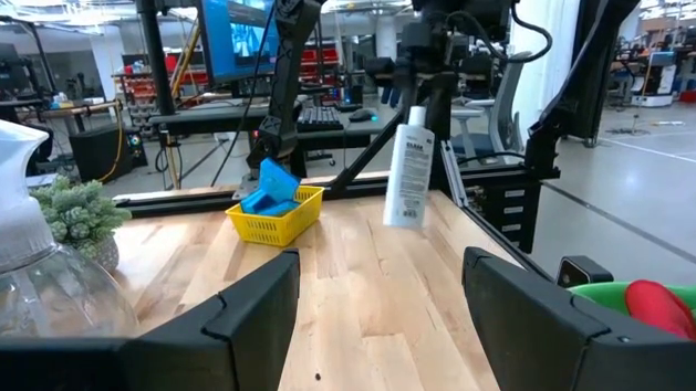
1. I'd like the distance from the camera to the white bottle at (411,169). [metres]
Approximately 0.515 metres.
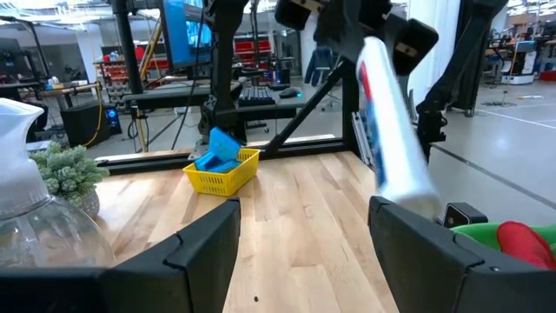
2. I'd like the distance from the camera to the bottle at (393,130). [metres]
Approximately 0.189 metres.
